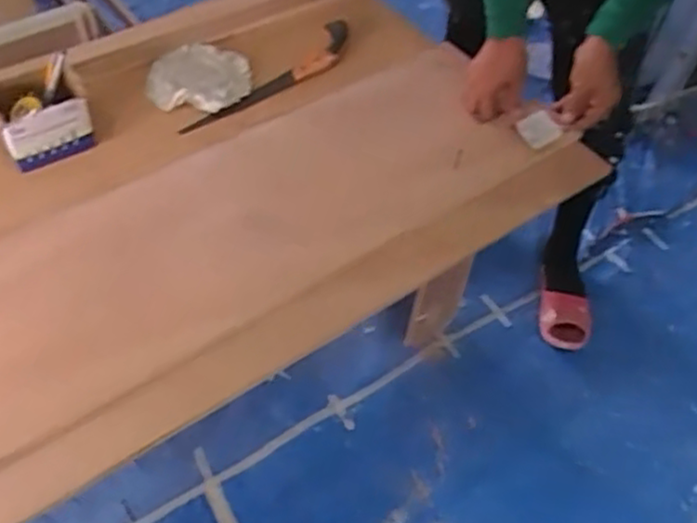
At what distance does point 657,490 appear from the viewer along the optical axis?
157.1cm

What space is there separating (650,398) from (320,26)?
1.099m

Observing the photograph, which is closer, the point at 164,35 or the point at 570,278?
the point at 164,35

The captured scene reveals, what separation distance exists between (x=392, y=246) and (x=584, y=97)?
0.444 meters

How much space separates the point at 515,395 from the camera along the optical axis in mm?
1665

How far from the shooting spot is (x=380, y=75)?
4.050 ft

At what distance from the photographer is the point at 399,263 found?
3.284 feet

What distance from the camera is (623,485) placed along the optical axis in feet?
5.163

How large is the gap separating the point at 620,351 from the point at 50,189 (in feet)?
4.353

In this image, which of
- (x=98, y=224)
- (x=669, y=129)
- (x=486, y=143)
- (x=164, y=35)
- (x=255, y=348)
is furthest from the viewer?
(x=669, y=129)

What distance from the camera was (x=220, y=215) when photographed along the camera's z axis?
1.050 m

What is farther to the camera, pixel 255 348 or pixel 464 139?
pixel 464 139

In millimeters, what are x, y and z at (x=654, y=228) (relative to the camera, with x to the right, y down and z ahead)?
(810, -88, 2024)

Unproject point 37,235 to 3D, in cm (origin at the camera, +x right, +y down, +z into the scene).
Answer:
(-45.5, -3.8, 105.1)

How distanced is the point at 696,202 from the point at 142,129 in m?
1.598

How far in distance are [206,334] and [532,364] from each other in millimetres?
985

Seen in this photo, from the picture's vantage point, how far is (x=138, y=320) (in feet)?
3.171

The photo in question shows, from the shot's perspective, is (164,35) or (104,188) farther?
(164,35)

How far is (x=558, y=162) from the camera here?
1171 mm

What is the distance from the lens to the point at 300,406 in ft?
5.228

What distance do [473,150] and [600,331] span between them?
0.842 metres

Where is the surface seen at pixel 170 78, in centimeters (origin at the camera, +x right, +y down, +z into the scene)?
(-29.4, -30.3, 119.5)

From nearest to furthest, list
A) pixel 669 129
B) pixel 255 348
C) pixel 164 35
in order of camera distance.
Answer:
pixel 255 348 < pixel 164 35 < pixel 669 129
